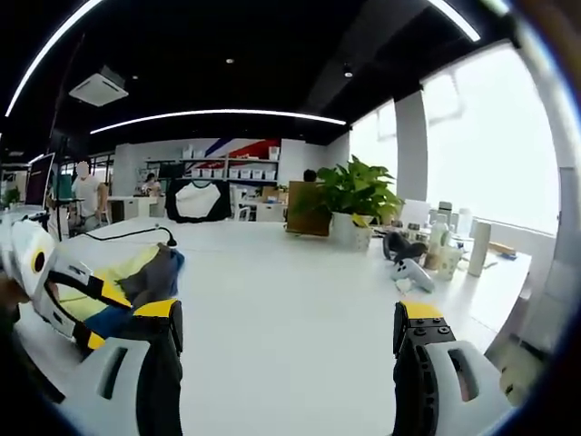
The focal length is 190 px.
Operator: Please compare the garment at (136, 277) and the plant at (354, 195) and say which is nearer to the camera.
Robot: the garment
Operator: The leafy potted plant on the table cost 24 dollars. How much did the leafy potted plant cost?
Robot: The leafy potted plant cost 24 dollars.
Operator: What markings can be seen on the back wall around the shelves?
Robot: The wall has bold red and blue diagonal stripes on white.
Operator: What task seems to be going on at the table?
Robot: Handling cloth with grippers
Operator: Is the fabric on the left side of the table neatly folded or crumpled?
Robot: Crumpled
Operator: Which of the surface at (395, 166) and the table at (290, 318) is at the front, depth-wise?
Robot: the table at (290, 318)
